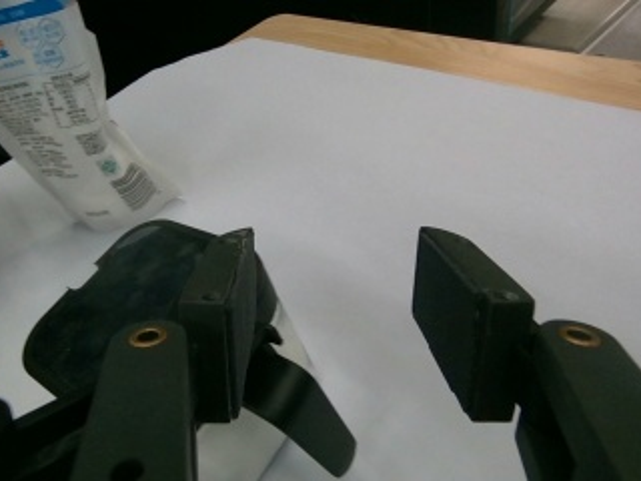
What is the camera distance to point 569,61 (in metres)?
0.37

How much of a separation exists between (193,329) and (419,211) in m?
0.21

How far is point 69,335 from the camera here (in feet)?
0.49

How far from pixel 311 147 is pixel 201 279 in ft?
0.88

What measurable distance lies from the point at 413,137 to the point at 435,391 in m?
0.19

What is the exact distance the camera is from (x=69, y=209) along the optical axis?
303 millimetres

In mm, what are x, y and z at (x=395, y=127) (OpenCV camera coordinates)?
(56, -85, 328)

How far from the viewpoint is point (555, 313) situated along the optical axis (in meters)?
0.20

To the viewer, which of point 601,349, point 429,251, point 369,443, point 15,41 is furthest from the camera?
point 15,41

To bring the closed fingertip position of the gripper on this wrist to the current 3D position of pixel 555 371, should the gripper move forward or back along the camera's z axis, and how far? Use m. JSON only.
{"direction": "back", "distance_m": 0.049}

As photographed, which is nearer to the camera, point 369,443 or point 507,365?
point 507,365

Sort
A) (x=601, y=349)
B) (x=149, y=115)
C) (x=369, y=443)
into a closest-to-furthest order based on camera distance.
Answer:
(x=601, y=349) < (x=369, y=443) < (x=149, y=115)

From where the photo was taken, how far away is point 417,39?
46.1cm

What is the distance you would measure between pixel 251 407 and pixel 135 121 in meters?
0.39

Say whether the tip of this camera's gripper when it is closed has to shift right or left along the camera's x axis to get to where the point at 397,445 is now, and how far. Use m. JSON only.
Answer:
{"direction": "right", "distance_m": 0.028}

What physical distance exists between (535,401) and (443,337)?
21 millimetres

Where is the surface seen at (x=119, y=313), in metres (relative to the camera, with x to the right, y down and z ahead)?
(-0.072, 0.026, 0.151)

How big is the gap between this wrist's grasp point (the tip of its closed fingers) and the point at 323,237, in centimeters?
15.6

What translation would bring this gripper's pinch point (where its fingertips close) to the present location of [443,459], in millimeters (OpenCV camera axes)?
(44, 80, 60)

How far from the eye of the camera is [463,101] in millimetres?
332

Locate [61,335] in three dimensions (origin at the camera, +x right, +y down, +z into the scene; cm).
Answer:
(-9.2, 3.4, 15.0)

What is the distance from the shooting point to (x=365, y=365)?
0.21 metres

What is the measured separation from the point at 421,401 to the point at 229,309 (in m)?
0.14

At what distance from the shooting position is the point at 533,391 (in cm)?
7.0

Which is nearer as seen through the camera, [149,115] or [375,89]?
[375,89]

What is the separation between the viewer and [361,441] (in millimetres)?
184
